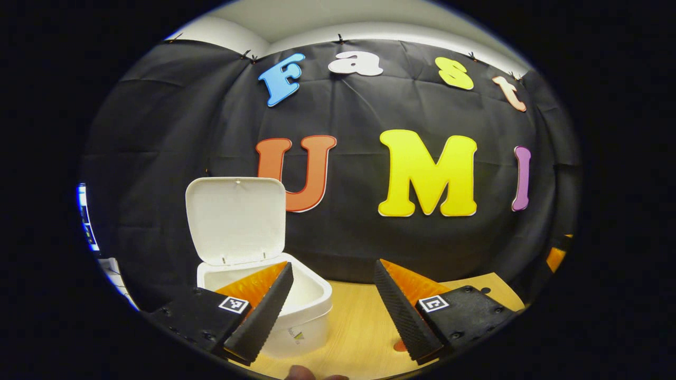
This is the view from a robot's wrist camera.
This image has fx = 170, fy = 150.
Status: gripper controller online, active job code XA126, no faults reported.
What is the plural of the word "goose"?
Geese.
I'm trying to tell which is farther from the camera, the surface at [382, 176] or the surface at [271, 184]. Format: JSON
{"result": "surface at [382, 176]"}
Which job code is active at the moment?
XA126.
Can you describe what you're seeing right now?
I see a white container with its lid open on a light wooden table, in front of a black cloth with colourful letters spelling "Fast UMI", with my two gripper fingers in the foreground.
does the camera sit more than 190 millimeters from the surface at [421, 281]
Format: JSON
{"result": false}
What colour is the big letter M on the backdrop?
Yellow.
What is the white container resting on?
The white container is on the wooden table.
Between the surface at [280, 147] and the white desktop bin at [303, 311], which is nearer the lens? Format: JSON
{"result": "white desktop bin at [303, 311]"}
